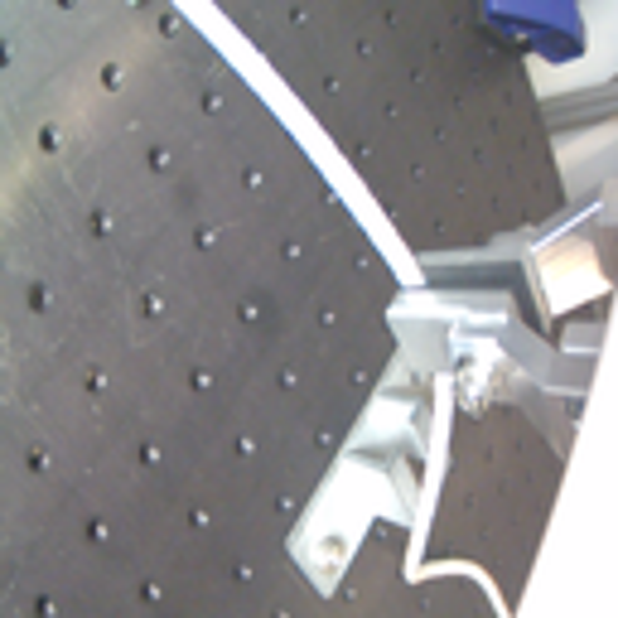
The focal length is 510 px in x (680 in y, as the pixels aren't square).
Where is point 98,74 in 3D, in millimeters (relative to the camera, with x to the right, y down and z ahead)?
(-62, -53, 139)

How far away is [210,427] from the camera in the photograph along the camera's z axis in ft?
0.53

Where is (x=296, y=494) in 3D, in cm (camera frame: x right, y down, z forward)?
(-0.3, 5.2, 18.4)

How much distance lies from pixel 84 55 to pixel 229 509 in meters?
0.12

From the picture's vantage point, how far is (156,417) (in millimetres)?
151

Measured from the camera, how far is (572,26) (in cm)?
25.7

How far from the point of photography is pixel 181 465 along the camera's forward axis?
0.16 meters

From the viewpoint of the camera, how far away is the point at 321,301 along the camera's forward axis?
7.51 inches

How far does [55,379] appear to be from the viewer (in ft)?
0.43

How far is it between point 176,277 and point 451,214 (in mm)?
143

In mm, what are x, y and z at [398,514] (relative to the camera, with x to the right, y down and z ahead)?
(37, 60, 189)

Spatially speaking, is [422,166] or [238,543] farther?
[422,166]

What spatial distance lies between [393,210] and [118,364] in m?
0.13

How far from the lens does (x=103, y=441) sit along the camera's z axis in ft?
0.46

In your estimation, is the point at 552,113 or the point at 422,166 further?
the point at 552,113

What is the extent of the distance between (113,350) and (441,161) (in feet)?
0.55

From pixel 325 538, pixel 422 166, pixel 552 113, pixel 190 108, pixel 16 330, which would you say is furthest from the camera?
pixel 552 113

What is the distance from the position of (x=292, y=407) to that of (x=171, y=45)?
103 mm

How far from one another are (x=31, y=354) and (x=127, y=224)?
0.134 feet

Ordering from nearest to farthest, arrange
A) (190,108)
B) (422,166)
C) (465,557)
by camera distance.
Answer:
(190,108) → (422,166) → (465,557)

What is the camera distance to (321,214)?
0.625 feet

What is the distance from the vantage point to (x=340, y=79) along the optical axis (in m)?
0.20

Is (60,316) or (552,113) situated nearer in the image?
(60,316)
